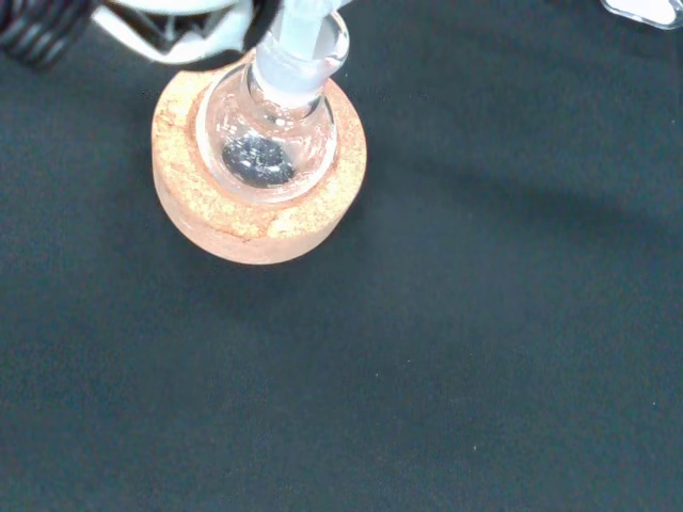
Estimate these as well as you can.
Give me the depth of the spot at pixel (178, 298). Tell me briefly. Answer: About 24.2 cm from the camera.
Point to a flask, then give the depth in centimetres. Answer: (268, 144), 22.5 cm
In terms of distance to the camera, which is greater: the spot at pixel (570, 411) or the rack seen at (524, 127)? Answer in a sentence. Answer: I don't see the rack anywhere in the frame.
